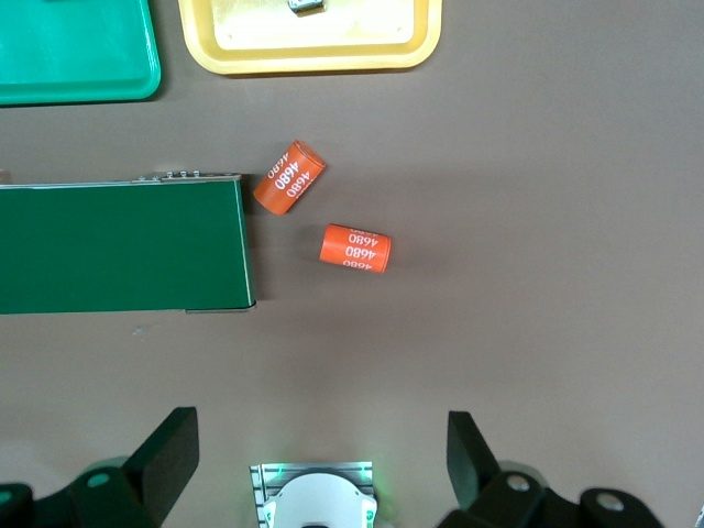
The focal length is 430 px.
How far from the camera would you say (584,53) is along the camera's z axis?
1.533ft

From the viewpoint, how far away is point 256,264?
558 millimetres

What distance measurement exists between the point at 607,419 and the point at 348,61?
0.64 m

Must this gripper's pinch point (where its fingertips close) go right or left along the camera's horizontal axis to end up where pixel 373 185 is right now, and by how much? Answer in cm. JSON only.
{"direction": "right", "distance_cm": 3.4}

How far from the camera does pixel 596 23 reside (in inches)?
18.00

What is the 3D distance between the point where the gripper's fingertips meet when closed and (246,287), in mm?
356

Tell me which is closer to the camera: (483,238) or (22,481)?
(483,238)

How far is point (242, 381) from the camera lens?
2.049ft

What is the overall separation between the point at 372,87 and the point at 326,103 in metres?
0.06

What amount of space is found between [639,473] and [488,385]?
1.068 ft

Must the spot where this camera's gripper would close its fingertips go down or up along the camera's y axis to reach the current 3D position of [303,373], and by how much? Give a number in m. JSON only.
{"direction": "down", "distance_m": 0.097}

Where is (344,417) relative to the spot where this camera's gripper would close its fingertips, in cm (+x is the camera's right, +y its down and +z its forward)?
(-0.4, 17.2, 48.7)

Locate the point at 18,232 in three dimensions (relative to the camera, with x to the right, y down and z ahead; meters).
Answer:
(-0.372, -0.037, 0.466)

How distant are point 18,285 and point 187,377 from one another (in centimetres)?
24.3

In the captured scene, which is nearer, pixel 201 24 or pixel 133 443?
pixel 201 24

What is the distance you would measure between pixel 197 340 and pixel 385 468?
1.195ft

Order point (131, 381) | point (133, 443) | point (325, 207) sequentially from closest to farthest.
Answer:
point (325, 207), point (131, 381), point (133, 443)

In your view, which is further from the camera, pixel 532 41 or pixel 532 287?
pixel 532 287

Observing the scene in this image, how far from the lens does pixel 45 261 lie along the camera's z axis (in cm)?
47.8

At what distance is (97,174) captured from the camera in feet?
1.68

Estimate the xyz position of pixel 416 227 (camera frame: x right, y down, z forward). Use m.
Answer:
(0.078, -0.049, 0.541)

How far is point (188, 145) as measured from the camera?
502mm

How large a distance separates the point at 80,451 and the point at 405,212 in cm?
63.3

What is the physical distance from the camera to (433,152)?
1.664ft

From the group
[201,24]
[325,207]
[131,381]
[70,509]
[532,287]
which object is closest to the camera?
[70,509]

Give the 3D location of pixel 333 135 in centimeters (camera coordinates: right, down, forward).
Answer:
(-2.5, -15.3, 50.0)

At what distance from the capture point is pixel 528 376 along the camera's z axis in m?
0.62
